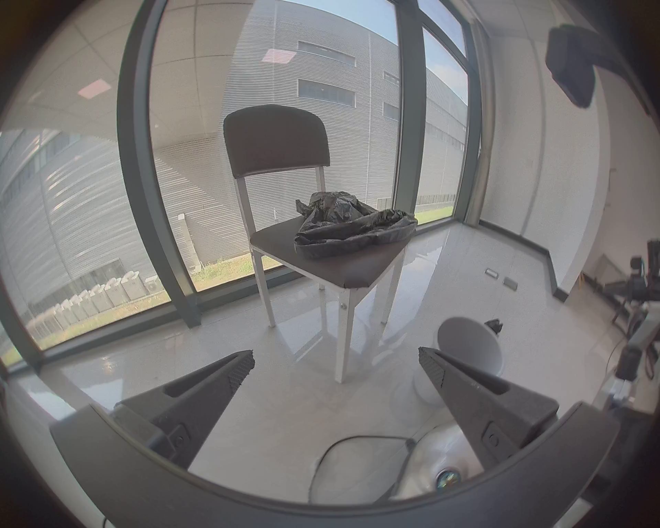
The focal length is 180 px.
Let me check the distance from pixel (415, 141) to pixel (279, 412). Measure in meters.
1.560 meters

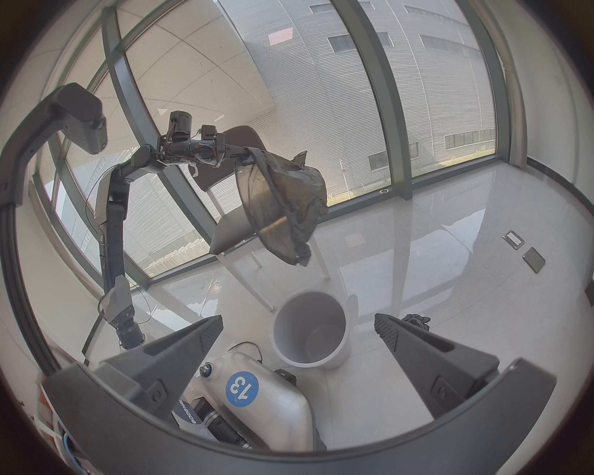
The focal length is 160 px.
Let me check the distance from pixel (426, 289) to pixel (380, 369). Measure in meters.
0.358 meters

